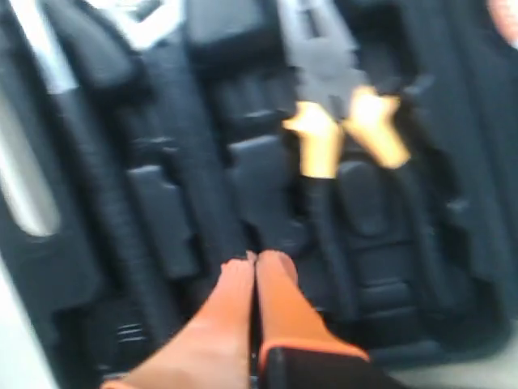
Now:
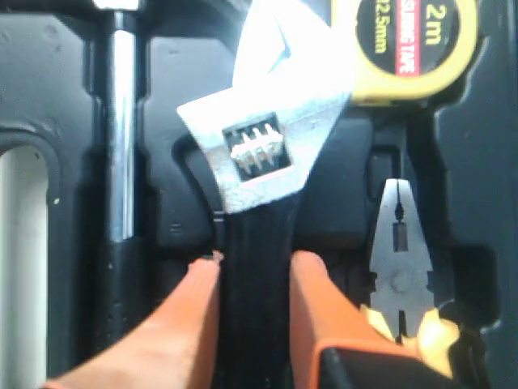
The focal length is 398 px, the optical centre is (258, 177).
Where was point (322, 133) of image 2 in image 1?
out of view
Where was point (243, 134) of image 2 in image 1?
out of view
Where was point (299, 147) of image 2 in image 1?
out of view
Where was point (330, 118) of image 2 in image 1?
out of view
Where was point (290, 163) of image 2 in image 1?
out of view
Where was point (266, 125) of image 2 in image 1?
out of view
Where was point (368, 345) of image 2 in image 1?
on the gripper
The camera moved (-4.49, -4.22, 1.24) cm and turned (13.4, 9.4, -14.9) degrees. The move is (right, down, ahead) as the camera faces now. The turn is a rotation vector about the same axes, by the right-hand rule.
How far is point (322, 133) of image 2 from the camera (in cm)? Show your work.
Match in image 1: out of view, so can't triangulate
Depth ≈ 10.4 cm
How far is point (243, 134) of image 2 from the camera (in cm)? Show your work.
Match in image 1: out of view, so can't triangulate
Depth ≈ 10.2 cm
